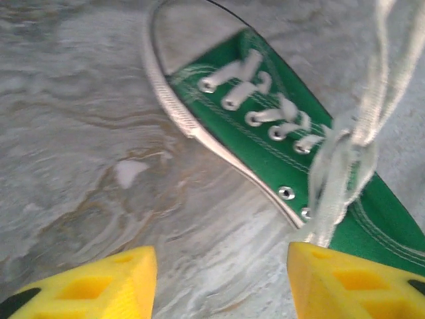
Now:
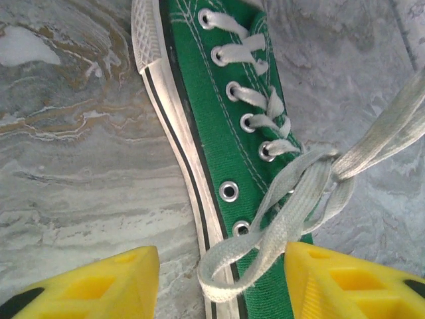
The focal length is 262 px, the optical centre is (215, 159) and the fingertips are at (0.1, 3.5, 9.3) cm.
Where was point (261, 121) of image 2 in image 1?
[285, 129]
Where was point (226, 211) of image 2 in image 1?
[291, 205]
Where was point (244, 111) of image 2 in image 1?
[269, 127]
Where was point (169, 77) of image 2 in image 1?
[209, 135]
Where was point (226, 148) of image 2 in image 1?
[269, 164]
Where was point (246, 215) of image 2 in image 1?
[305, 203]
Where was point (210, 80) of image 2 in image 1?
[234, 125]
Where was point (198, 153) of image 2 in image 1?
[254, 174]
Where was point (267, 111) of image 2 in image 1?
[286, 119]
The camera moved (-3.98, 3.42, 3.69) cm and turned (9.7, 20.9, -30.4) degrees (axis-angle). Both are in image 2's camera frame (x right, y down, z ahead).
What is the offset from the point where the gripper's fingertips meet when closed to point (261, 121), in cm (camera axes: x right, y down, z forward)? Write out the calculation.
Match in image 1: (285, 129)
Lens distortion: small
Without the rotation = (285, 129) rotated by (-9.7, -20.9, 30.4) degrees = (186, 186)
Shift in x = 186 - 261 = -75 px
Pixels from centre = 186 - 215 = -29 px
Depth = (focal length × move right - pixels from centre × move ahead) / shift = (262 × (-3.98) - (-29) × 3.69) / (-75) = (-1042.76 - (-107.01)) / (-75) = -935.75 / (-75) = 12.5 cm
Right of the camera = (x - centre x) × depth / focal length = (261 - 215) × 12.5 / 262 = 2.2 cm
Down from the camera = (y - centre y) × depth / focal length = (121 - 159) × 12.5 / 262 = -1.8 cm
From the fingertips = (right, down, depth) - fingertips = (2.2, -1.8, 12.5) - (0.1, 3.5, 9.3) = (2.1, -5.3, 3.2) cm
Would closing now pinch that exact spot? no
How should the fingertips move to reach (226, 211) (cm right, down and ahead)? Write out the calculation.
Match in image 1: (291, 205)
Lens distortion: small
Without the rotation = (291, 205) rotated by (-9.7, -20.9, 30.4) degrees = (152, 258)
Shift in x = 152 - 226 = -74 px
Pixels from centre = 152 - 215 = -63 px
Depth = (focal length × move right - pixels from centre × move ahead) / shift = (262 × (-3.98) - (-63) × 3.69) / (-74) = (-1042.76 - (-232.47)) / (-74) = -810.29 / (-74) = 10.9 cm
Right of the camera = (x - centre x) × depth / focal length = (226 - 215) × 10.9 / 262 = 0.5 cm
Down from the camera = (y - centre y) × depth / focal length = (211 - 159) × 10.9 / 262 = 2.2 cm
From the fingertips = (right, down, depth) - fingertips = (0.5, 2.2, 10.9) - (0.1, 3.5, 9.3) = (0.4, -1.3, 1.6) cm
Would closing now pinch that exact spot? no
